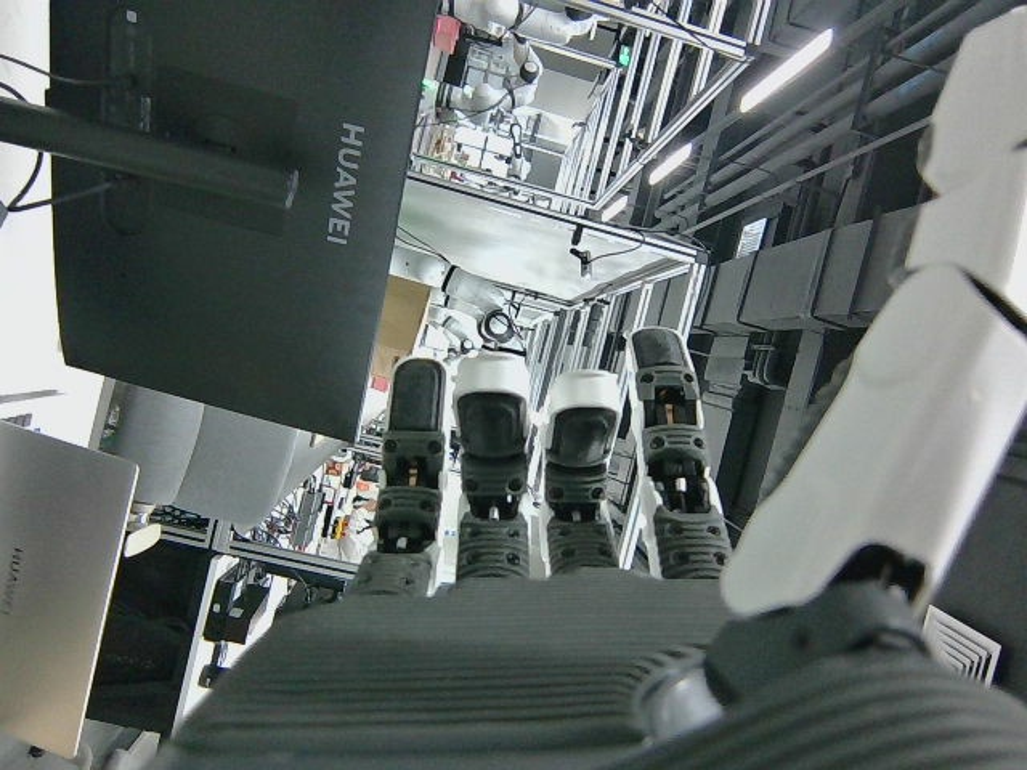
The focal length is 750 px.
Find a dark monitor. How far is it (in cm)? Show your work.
Pixel: (222, 300)
Edge pixels: (54, 213), (394, 219)
Size in the image = sqrt((394 - 54)^2 + (219 - 213)^2) = 340 px
Actual size: about 32.2 cm
Distance = focal length * actual size / size in the image = 750 * 32.2 / 340 = 71.0 cm
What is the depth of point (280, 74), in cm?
62.6
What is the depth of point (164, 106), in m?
0.65
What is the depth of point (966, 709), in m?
0.07
